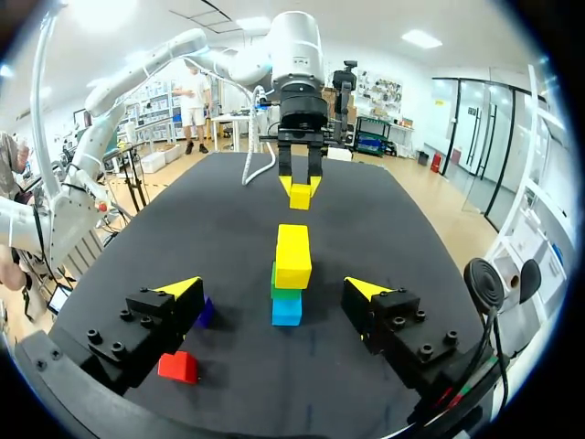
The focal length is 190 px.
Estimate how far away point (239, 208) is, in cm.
38.4
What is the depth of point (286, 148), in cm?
31.3
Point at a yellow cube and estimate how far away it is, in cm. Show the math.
Pixel: (299, 191)
Edges: (300, 184), (300, 208)
Size in pixels = 208 - 184 = 24 px
True size: about 4.0 cm
Distance from the camera = focal length * true size / size in pixels = 190 * 4.0 / 24 = 31.7 cm
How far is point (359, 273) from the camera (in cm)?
25.5
